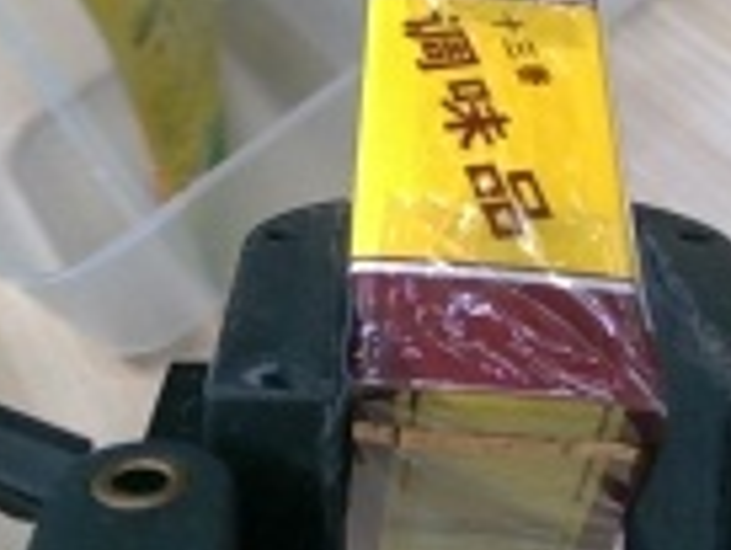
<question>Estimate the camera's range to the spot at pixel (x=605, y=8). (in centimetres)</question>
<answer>32.2 cm</answer>
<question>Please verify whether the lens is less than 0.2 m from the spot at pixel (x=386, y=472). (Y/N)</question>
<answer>Y</answer>
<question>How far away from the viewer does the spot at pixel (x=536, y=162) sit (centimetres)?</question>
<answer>9.0 cm</answer>
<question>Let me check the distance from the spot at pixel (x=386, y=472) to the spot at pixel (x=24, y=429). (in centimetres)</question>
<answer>12.7 cm</answer>
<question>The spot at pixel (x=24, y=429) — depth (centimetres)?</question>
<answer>19.3 cm</answer>
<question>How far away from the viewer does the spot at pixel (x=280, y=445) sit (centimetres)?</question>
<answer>7.3 cm</answer>
